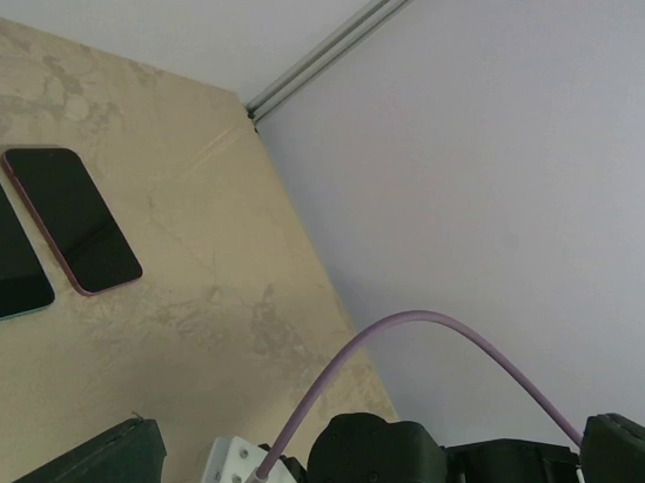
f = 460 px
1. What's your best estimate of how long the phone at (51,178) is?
0.146 m
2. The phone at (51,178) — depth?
0.421 m
